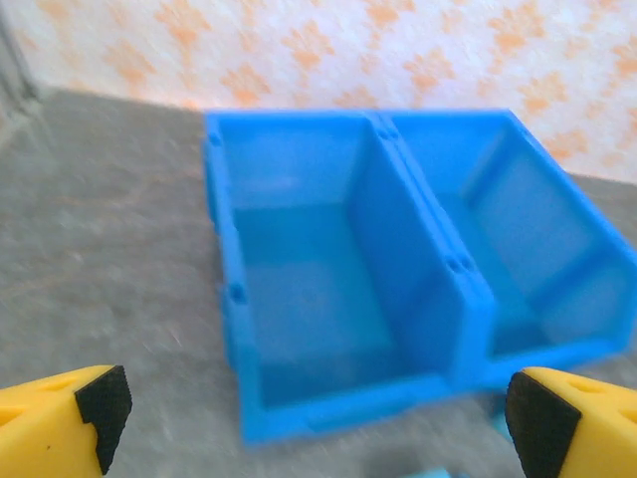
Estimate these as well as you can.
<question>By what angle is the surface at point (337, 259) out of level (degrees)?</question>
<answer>1°.</answer>
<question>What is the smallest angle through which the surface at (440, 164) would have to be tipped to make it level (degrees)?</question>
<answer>85°.</answer>
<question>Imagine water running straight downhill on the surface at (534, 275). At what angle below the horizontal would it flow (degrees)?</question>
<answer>87°.</answer>
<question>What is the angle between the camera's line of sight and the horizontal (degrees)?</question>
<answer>50°.</answer>
